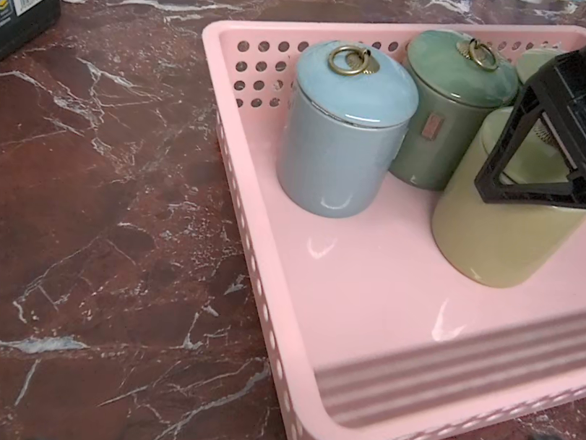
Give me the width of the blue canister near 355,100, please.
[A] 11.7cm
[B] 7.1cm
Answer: [B]
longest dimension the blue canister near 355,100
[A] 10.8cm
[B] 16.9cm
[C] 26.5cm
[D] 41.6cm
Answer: [A]
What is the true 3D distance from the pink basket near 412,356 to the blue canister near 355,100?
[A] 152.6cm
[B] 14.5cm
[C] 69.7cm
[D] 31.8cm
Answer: [B]
